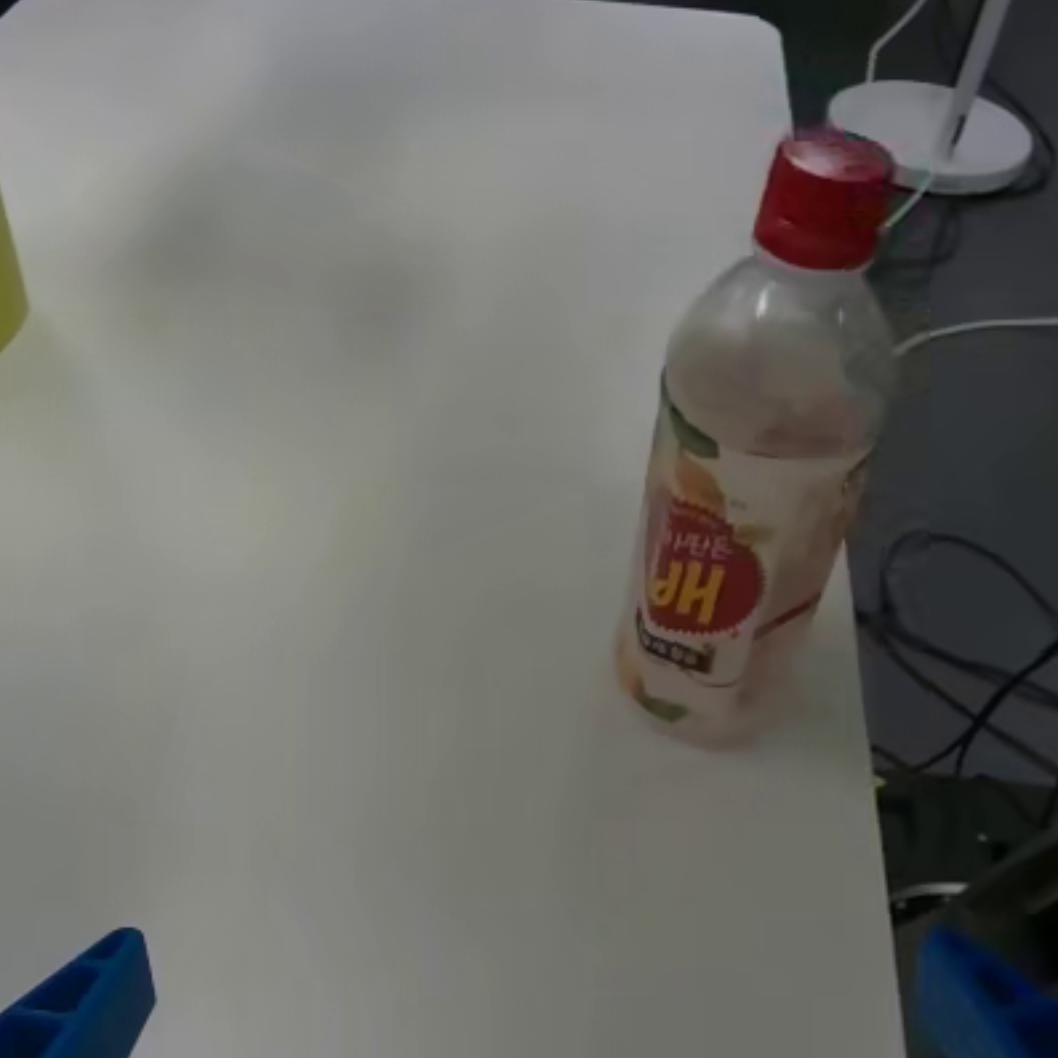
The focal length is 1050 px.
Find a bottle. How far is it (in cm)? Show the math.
Location: (771, 414)
Edge pixels: (662, 403), (862, 468)
Span in pixels = √((862 − 662)² + (468 − 403)²) = 210 px
True span ≈ 6.1 cm
Depth = focal length × true span / span in pixels = 1050 × 6.1 / 210 = 30.5 cm
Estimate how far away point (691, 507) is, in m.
0.316
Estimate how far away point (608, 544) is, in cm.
46.1
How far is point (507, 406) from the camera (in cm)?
52.0
